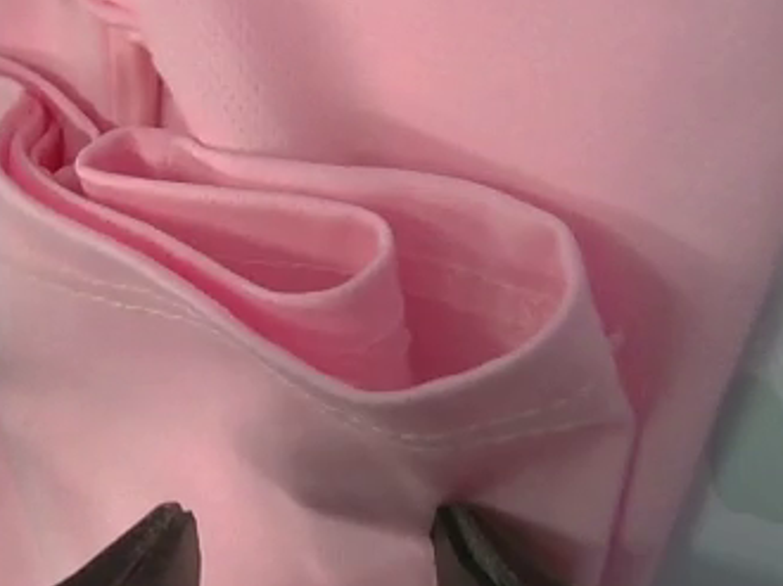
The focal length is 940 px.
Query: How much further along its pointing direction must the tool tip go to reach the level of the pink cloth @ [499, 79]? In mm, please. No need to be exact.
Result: 24 millimeters
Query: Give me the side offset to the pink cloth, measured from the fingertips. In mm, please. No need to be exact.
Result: Right by 23 millimeters
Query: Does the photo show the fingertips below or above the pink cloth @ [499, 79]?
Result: Below
